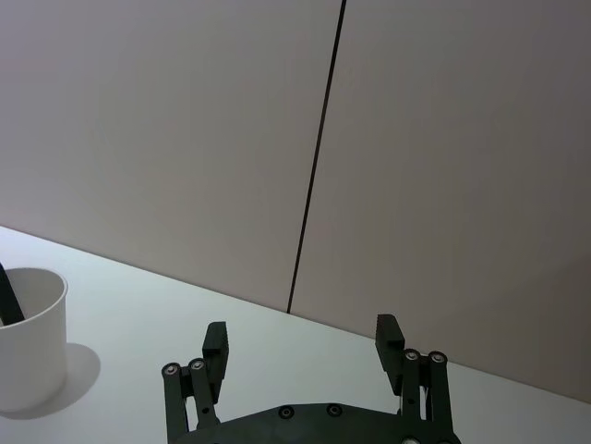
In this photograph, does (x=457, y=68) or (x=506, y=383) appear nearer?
(x=457, y=68)

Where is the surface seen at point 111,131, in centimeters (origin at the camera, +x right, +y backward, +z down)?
(-24.4, -47.2, -11.8)

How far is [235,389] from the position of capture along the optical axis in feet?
1.38

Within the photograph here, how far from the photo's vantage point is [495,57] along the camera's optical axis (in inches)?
12.65

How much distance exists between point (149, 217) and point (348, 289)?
301mm

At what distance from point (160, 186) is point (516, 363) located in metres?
0.53

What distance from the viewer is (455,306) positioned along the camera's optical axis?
45.6cm

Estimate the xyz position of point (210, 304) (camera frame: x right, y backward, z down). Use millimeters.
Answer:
(-123, -510, 116)

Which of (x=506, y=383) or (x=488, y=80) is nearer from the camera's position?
(x=488, y=80)

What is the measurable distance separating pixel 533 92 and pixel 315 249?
0.28 meters

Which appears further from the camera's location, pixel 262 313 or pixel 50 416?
pixel 262 313

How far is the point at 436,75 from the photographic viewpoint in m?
0.34

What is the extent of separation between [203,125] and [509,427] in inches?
19.97

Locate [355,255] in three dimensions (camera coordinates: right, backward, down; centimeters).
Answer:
(7.3, -45.9, 4.2)

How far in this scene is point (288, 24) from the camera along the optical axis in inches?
14.02

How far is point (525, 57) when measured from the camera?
315 millimetres

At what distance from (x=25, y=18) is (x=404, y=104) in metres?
0.44

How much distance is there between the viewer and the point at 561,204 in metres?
0.36

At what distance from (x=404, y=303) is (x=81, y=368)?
394mm

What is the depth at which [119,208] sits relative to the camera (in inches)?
20.83

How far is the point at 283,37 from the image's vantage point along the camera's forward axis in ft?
1.19
